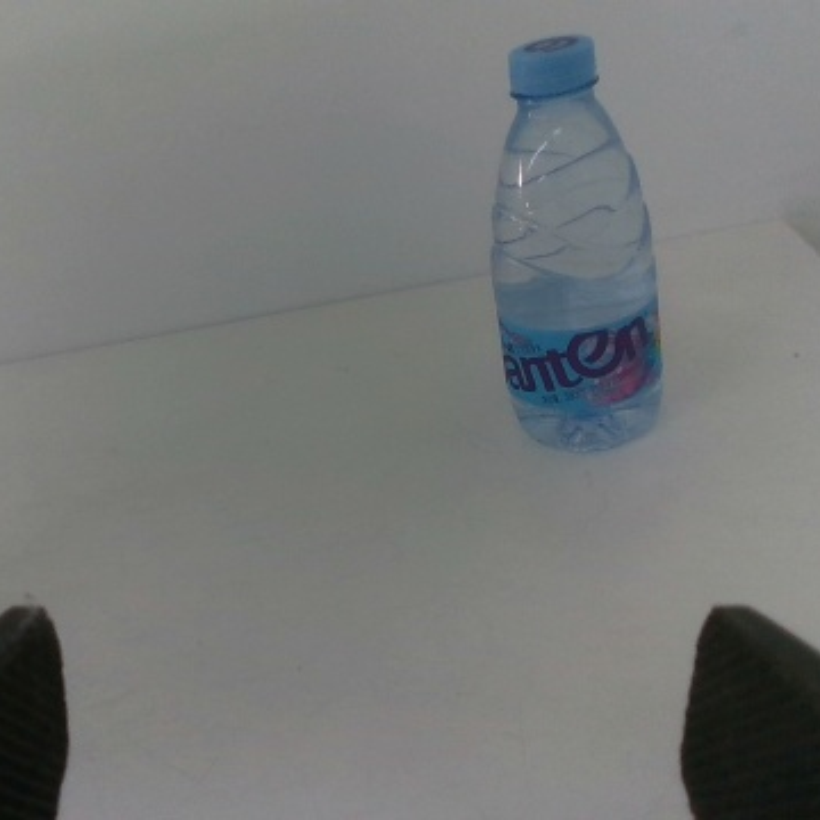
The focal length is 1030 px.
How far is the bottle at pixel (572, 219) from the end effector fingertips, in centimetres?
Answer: 30.1 centimeters
